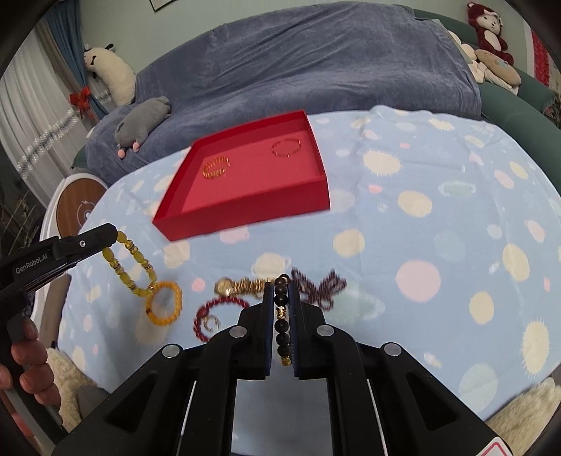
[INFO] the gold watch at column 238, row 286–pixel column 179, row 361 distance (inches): 6
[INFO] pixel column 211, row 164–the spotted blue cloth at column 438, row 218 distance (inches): 16
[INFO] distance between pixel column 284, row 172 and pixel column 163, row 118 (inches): 49
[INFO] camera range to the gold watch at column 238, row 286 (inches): 9
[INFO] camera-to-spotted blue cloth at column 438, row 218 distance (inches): 8
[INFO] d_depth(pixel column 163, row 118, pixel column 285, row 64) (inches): 7
